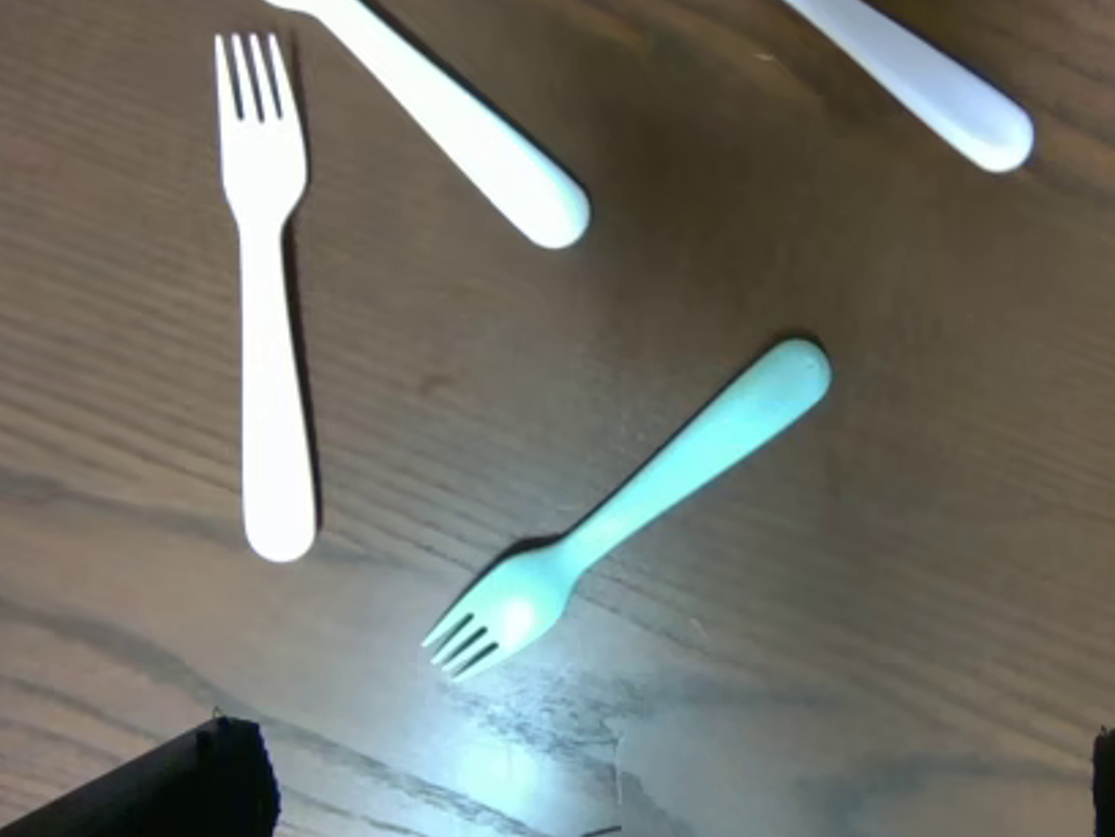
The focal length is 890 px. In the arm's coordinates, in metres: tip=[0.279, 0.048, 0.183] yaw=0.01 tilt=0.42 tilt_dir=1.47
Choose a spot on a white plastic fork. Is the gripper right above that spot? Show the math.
White plastic fork: pixel (505, 614)
Spot straight below the gripper: (640, 536)
Gap right in the image ≈ -0.042 m
Gap up in the image ≈ -0.024 m
Image right, in the arm's axes = (cos(yaw), sin(yaw)) = (cos(0.01), sin(0.01)) = (1.000, 0.010)
Image up, in the arm's axes = (-sin(yaw), cos(yaw)) = (-0.010, 1.000)
Move = gap right * image right + gap up * image up = -0.042 * (1.000, 0.010) + (-0.024) * (-0.010, 1.000) = (-0.042, -0.024) m
New position = tip + move = (0.279, 0.048) + (-0.042, -0.024) = (0.237, 0.024) m
Length of the move = sqrt((-0.042)^2 + (-0.024)^2) = 0.048 m
Lined up (within 0.02 m)? 0.048 >= 0.02, so no
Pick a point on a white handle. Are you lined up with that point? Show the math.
White handle: pixel (778, 388)
Spot straight below the gripper: (640, 536)
Gap right in the image ≈ 0.043 m
Gap up in the image ≈ 0.049 m
Image right, in the arm's axes = (cos(yaw), sin(yaw)) = (cos(0.01), sin(0.01)) = (1.000, 0.010)
Image up, in the arm's axes = (-sin(yaw), cos(yaw)) = (-0.010, 1.000)
Move = gap right * image right + gap up * image up = 0.043 * (1.000, 0.010) + 0.049 * (-0.010, 1.000) = (0.043, 0.049) m
New position = tip + move = (0.279, 0.048) + (0.043, 0.049) = (0.322, 0.097) m
Length of the move = sqrt(0.043^2 + 0.049^2) = 0.065 m
Lined up (within 0.02 m)? 0.065 >= 0.02, so no
